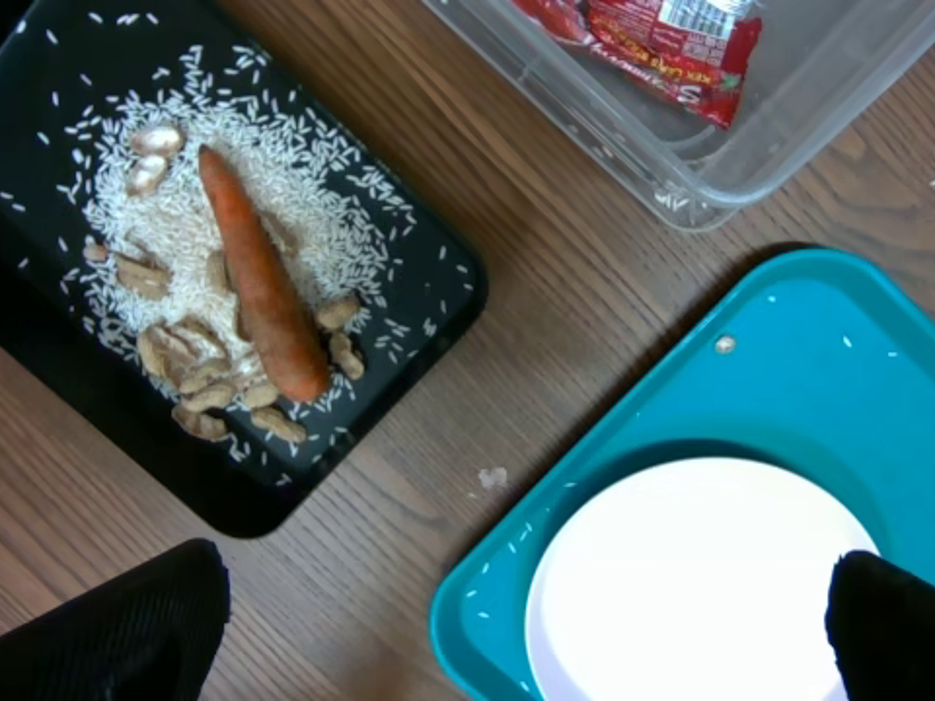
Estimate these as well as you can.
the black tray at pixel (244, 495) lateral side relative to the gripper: Left.
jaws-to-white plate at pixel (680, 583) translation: Right by 7.9 cm / down by 18.4 cm / forward by 17.5 cm.
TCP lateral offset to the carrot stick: Left by 12.1 cm.
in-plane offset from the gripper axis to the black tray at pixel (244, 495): Left by 15.2 cm / down by 14.3 cm.
